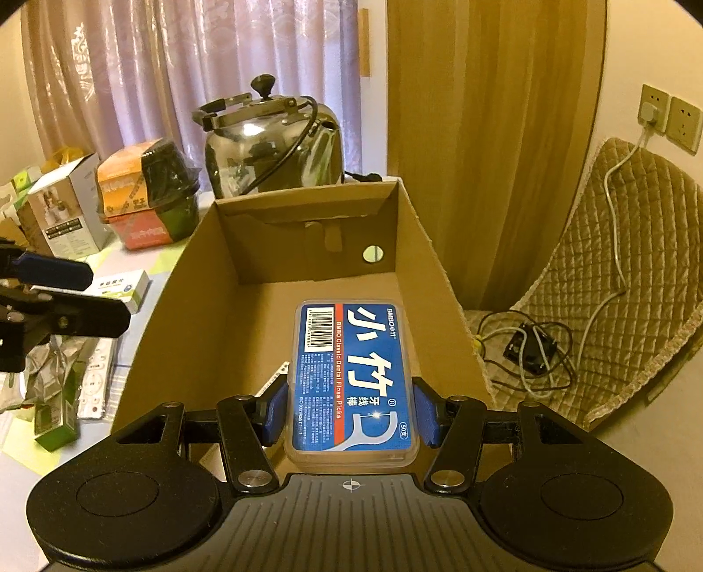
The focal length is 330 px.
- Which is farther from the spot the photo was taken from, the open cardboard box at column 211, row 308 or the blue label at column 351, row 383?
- the open cardboard box
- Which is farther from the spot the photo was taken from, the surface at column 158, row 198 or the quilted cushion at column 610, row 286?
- the quilted cushion at column 610, row 286
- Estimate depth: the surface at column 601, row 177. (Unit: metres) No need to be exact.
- approximately 0.49 metres
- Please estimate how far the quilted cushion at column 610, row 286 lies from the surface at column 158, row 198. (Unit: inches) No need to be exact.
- approximately 32 inches
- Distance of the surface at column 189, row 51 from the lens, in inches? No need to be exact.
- approximately 39 inches
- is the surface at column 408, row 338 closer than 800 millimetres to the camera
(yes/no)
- yes
